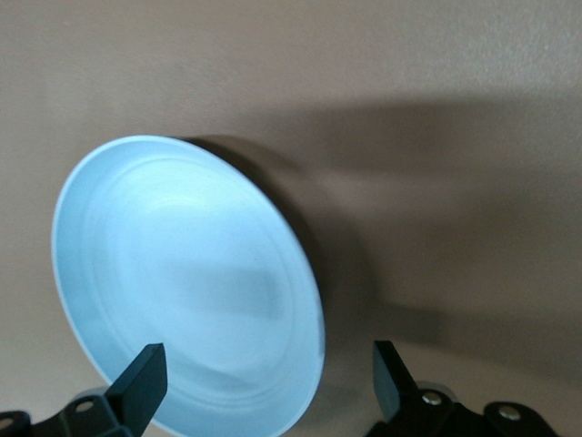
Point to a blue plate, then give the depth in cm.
(181, 274), 23.5 centimetres
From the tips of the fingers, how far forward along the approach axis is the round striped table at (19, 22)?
round striped table not found
